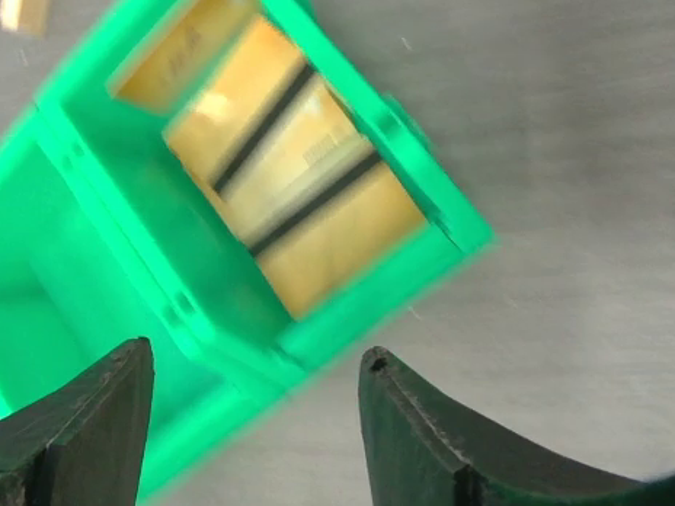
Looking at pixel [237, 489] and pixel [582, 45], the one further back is pixel [237, 489].
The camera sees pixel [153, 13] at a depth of 27.9 centimeters.
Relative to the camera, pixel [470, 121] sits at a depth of 30.9 centimeters.
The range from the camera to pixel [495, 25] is 30.5 centimeters.
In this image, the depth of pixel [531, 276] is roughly 30.2 centimeters.
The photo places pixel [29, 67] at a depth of 38.2 centimeters.
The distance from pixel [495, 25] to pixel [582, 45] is 3.9 centimeters.
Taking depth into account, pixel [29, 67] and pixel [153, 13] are 15.2 centimeters apart.
